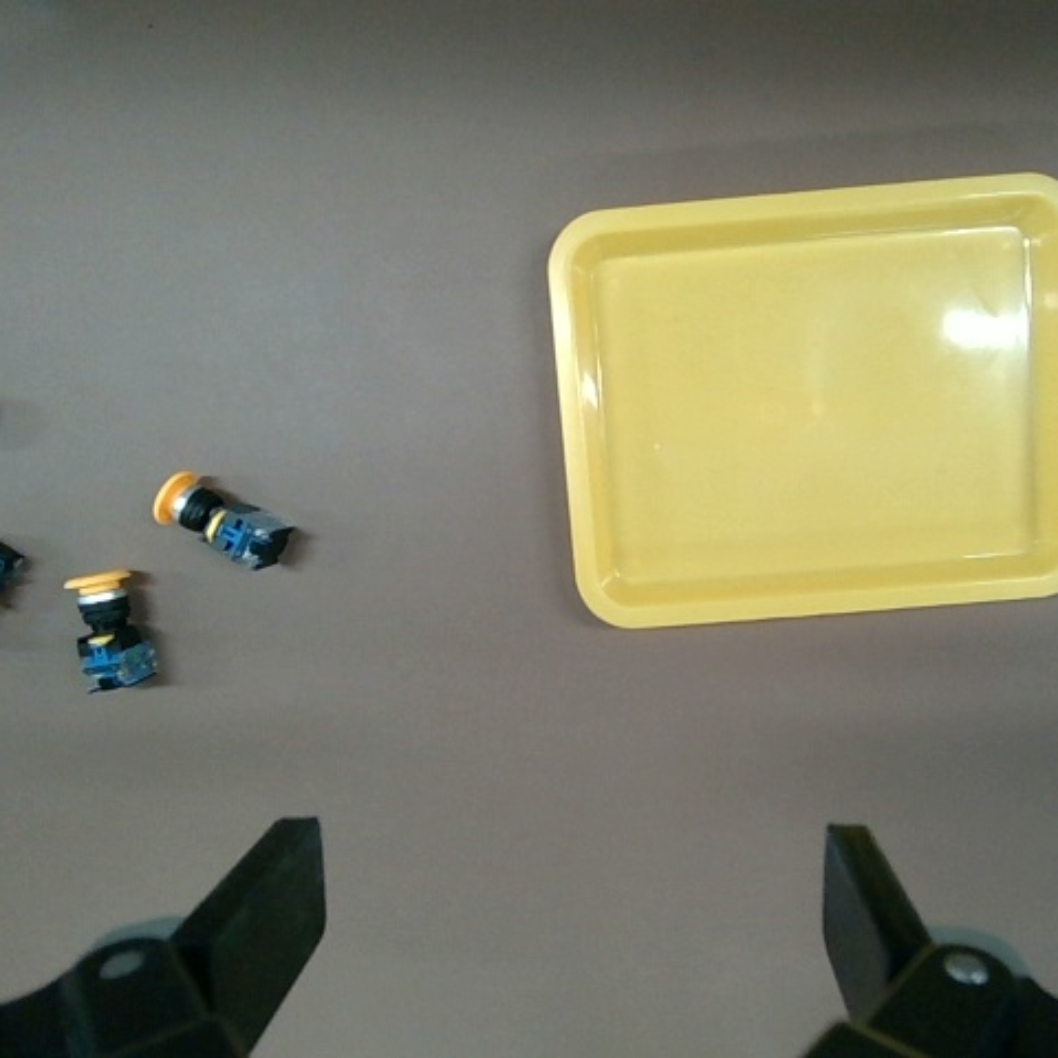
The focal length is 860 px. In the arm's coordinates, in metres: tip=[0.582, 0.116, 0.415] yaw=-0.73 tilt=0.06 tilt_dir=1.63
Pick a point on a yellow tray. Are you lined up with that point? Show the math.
Yellow tray: pixel (821, 397)
Where the gripper would land: (645, 577)
Gap right in the picture ≈ 0.117 m
Gap up in the picture ≈ 0.118 m
Picture right, in the arm's axes = (cos(yaw), sin(yaw)) = (cos(-0.73), sin(-0.73)) = (0.745, -0.667)
Picture up, in the arm's axes = (-sin(yaw), cos(yaw)) = (0.667, 0.745)
Move = gap right × picture right + gap up × picture up = 0.117 × (0.745, -0.667) + 0.118 × (0.667, 0.745) = (0.166, 0.010) m
Target = tip + move = (0.582, 0.116) + (0.166, 0.010) = (0.748, 0.126) m
Distance to move = √(0.166² + 0.010²) = 0.166 m
Lined up (within 0.02 m)? 0.166 ≥ 0.02, so no
